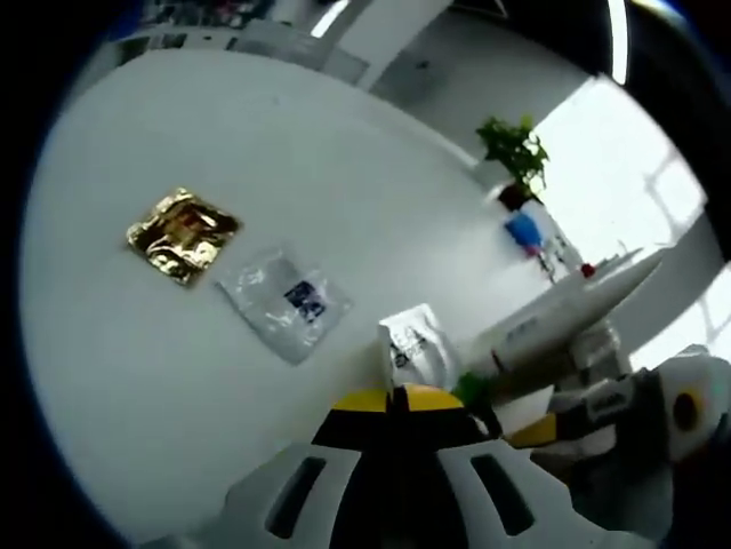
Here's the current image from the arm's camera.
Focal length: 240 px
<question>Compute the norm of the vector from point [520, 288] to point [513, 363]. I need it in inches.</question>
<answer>about 11.5 inches</answer>
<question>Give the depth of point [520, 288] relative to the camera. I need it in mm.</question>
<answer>about 402 millimeters</answer>
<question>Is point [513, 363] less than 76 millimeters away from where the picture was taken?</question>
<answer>no</answer>
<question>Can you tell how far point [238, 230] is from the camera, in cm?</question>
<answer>about 13.5 centimeters</answer>
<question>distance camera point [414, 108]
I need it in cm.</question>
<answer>about 230.4 centimeters</answer>
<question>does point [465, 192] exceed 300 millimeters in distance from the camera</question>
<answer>yes</answer>
